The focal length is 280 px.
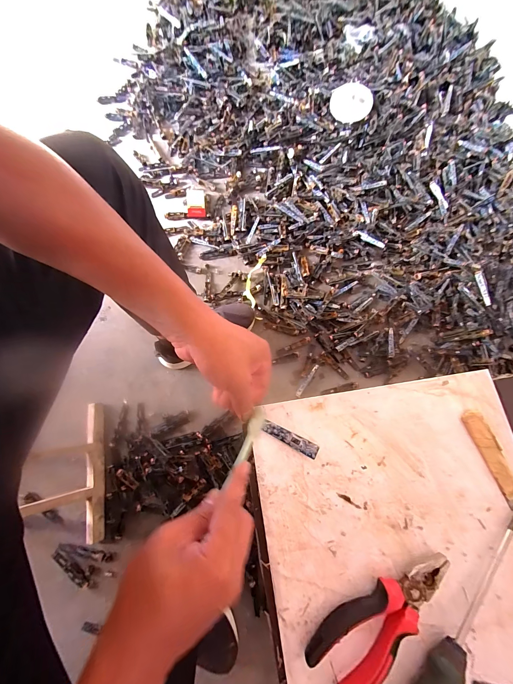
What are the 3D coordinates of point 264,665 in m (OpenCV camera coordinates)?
(0.017, 0.713, 0.613)

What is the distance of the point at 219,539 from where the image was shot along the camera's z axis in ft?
0.737

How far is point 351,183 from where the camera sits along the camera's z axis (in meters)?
0.939

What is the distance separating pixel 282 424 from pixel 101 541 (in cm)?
62.9

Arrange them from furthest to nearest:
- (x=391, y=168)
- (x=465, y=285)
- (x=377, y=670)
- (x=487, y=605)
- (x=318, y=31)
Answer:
(x=318, y=31), (x=391, y=168), (x=465, y=285), (x=487, y=605), (x=377, y=670)

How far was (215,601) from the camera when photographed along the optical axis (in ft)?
0.688

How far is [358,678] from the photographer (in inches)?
9.80

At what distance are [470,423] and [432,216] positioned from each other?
0.875 meters

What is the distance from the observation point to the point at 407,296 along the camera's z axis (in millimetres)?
845

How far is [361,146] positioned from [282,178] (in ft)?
1.057

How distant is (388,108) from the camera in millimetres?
1004

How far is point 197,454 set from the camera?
2.356 ft

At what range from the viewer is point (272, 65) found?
109.9cm

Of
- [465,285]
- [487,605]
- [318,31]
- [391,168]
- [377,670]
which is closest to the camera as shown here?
[377,670]

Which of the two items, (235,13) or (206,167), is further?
(235,13)

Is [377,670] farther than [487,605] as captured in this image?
No

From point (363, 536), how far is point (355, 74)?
4.931ft

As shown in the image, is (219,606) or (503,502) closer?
(219,606)

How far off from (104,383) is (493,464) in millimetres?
842

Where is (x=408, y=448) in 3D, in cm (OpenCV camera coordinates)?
(17.2, 12.1, 31.4)

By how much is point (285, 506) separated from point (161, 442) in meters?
0.505

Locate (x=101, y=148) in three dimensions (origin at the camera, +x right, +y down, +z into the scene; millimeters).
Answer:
(-174, -218, 314)

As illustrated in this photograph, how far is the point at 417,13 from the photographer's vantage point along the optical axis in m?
1.151
